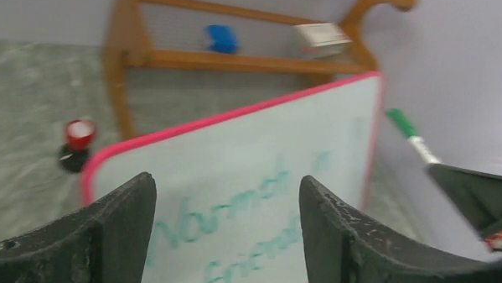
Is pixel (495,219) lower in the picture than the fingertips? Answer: Yes
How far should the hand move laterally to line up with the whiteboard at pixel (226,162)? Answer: 0.9 centimeters to the left
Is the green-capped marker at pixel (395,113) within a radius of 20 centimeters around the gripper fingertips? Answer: No
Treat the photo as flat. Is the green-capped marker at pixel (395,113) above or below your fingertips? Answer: Above
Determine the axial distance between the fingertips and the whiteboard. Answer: 10.5 centimeters
